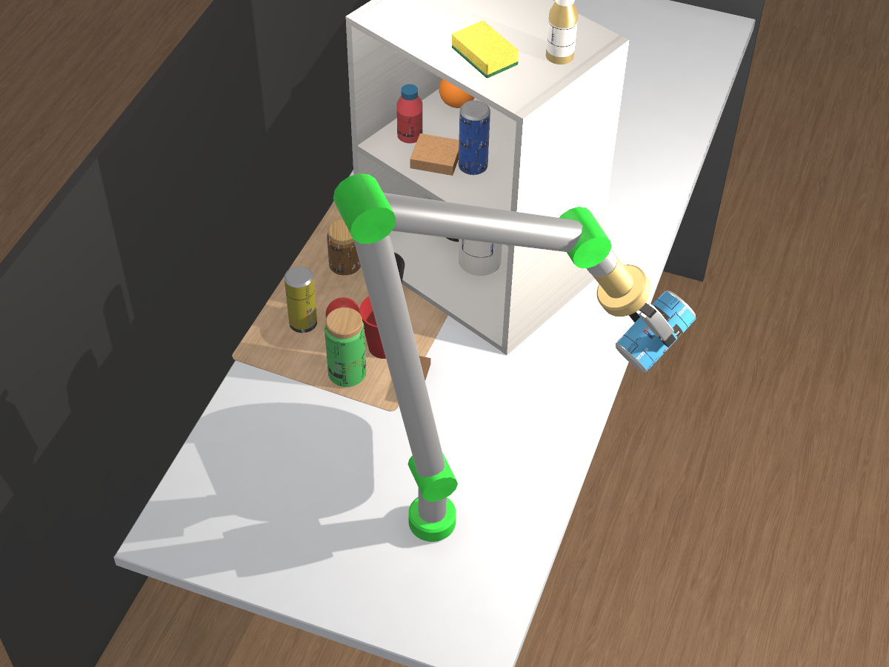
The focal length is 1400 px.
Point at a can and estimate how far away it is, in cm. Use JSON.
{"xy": [301, 299], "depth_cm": 257.1}
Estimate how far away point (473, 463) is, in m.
2.454
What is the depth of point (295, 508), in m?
2.387
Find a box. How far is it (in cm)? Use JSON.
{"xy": [435, 154], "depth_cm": 251.1}
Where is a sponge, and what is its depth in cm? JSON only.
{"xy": [484, 49], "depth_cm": 225.4}
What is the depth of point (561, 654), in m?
3.207
